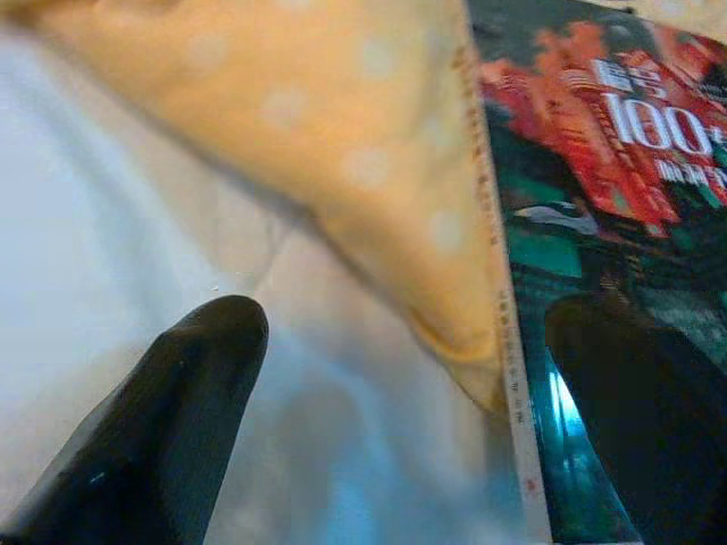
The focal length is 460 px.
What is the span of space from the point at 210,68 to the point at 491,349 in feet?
0.34

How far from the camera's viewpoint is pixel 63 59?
5.20 inches

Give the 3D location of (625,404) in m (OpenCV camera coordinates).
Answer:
(0.042, 0.022, 0.076)

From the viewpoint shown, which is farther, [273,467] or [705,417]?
[273,467]

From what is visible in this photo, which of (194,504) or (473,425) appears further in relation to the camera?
(473,425)

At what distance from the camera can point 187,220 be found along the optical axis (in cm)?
13.3

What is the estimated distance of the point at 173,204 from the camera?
13.2cm

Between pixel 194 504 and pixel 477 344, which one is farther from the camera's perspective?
pixel 477 344

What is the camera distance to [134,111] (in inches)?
5.25

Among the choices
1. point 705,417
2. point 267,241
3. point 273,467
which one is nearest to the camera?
point 705,417

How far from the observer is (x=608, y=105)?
17.0cm

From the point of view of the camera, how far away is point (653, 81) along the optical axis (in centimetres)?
18.5

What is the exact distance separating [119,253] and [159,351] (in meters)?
0.06

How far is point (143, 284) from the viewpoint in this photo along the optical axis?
0.400 feet

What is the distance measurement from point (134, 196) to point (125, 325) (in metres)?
0.04

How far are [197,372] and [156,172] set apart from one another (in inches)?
3.30

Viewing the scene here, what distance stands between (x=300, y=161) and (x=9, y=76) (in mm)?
89

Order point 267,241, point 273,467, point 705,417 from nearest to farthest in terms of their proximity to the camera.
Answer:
point 705,417 → point 273,467 → point 267,241

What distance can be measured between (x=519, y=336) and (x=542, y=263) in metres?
0.03

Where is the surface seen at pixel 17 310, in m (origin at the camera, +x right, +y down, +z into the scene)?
(-0.083, 0.009, 0.108)

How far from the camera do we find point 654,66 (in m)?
0.19

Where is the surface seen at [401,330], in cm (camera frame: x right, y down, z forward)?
(0.9, 1.6, 13.4)

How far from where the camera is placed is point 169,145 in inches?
5.29
